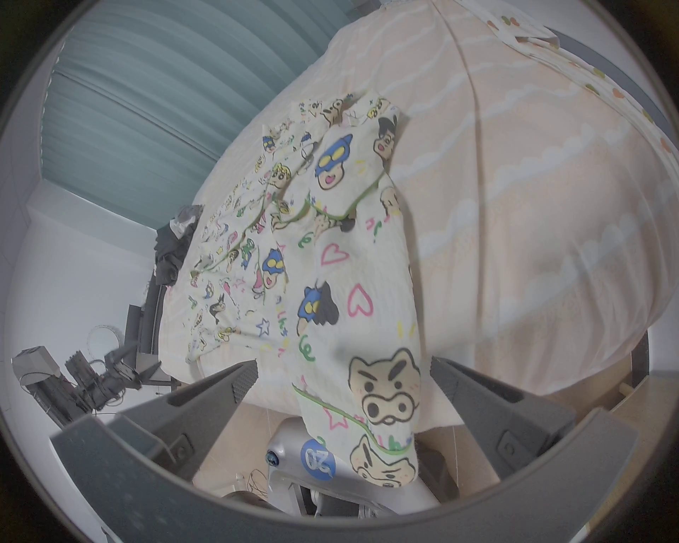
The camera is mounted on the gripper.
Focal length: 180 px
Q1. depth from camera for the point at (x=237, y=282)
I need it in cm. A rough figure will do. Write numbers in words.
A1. twenty-five centimetres

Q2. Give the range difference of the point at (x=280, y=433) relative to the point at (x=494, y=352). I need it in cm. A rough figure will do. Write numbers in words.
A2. twenty-seven centimetres

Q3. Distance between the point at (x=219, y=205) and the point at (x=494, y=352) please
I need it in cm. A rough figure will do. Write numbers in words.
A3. seventy-four centimetres

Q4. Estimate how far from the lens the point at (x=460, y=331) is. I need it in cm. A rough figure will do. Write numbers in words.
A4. nine centimetres

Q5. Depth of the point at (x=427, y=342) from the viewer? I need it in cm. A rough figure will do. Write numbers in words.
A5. ten centimetres

